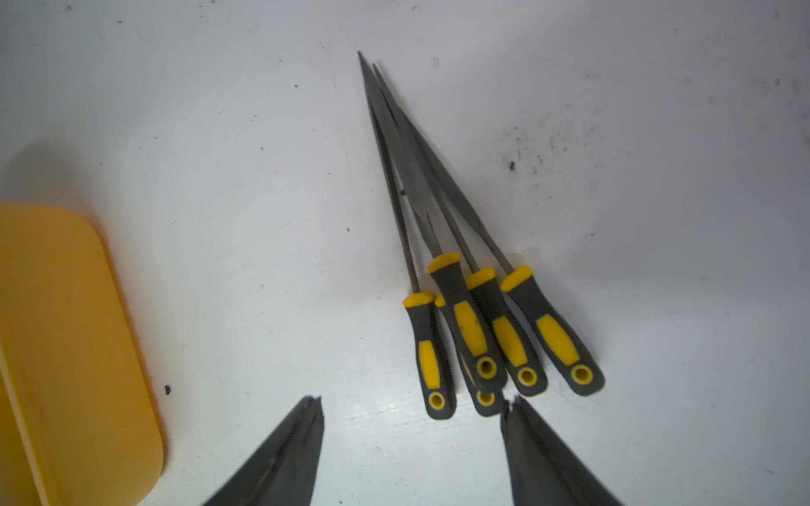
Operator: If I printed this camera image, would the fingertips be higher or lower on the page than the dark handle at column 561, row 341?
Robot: Lower.
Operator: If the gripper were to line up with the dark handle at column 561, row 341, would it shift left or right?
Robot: Right.
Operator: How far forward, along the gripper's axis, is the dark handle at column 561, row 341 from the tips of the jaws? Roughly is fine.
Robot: 3cm.
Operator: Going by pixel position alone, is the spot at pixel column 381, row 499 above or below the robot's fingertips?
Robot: Below.
